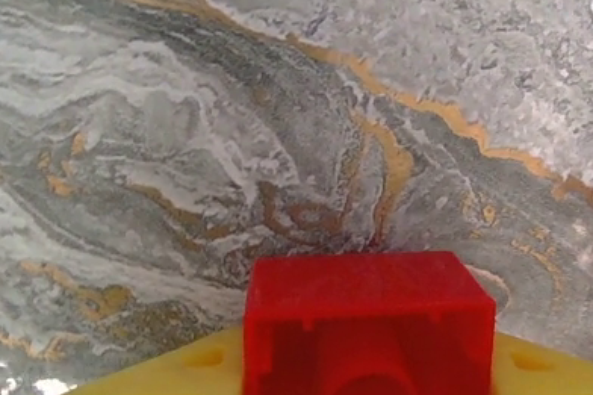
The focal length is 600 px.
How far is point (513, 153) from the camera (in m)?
0.10
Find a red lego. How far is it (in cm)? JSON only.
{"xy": [369, 347], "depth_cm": 7.4}
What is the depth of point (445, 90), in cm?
9.8
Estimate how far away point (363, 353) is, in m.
0.07
